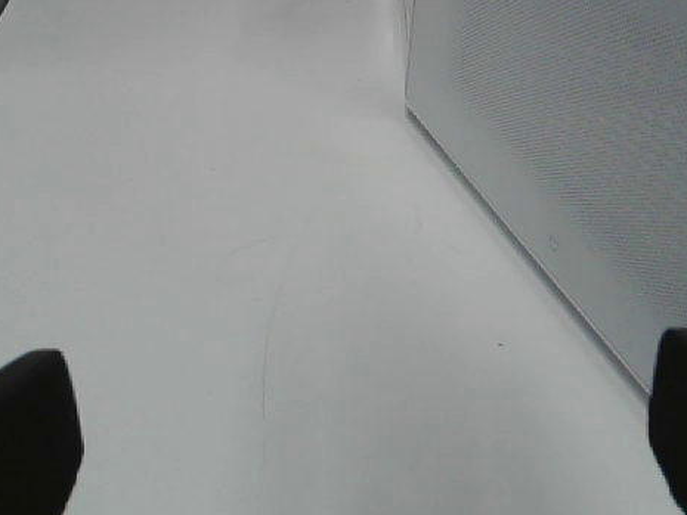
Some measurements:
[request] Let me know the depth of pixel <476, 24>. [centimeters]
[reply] The camera is 41.7 centimeters from pixel <476, 24>.
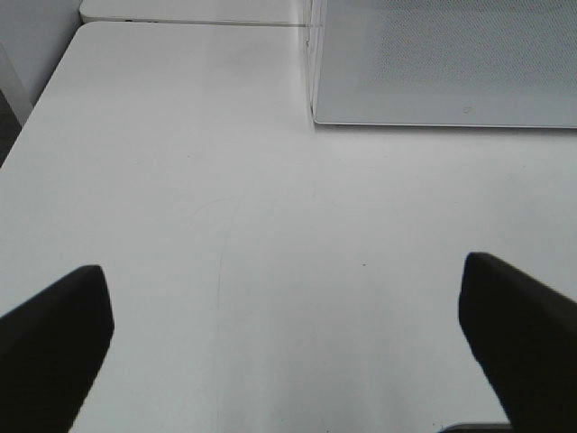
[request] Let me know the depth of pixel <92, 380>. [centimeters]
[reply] The camera is 11.2 centimeters from pixel <92, 380>.
